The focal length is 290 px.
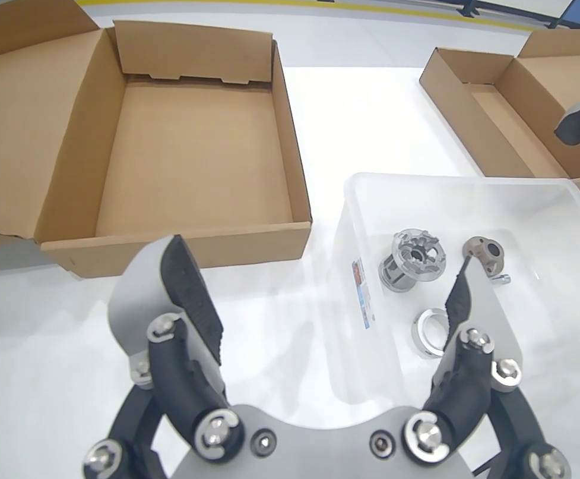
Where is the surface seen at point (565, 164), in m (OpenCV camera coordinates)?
(0.501, -0.138, 0.466)

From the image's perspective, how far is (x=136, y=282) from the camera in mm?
89

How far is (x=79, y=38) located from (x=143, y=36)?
0.075m

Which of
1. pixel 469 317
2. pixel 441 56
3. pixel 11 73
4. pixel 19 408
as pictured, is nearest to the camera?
pixel 469 317

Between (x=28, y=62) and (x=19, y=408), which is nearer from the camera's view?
(x=19, y=408)

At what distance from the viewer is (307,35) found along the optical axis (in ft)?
5.089

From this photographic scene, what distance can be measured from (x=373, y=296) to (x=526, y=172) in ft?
1.054

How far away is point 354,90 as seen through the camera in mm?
481

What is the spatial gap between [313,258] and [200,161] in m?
0.188

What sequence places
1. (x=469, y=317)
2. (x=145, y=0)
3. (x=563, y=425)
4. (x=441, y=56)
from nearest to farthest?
(x=469, y=317)
(x=563, y=425)
(x=441, y=56)
(x=145, y=0)

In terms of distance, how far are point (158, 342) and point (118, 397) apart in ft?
0.722

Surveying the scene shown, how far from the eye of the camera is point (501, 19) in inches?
87.09

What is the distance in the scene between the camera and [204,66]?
40.9cm

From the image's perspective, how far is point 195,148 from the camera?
37.5 centimetres

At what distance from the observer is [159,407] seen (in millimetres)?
85

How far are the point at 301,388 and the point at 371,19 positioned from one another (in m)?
2.211

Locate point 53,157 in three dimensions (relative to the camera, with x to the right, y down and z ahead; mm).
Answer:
(-216, -75, 261)

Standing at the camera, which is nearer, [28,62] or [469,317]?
[469,317]

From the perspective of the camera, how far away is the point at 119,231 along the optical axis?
0.310 m

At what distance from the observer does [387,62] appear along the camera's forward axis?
1541 mm

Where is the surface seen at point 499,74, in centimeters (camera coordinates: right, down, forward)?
(43.0, -34.1, 54.4)

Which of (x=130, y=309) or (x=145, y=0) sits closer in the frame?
(x=130, y=309)

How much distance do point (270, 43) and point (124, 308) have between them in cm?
43.4
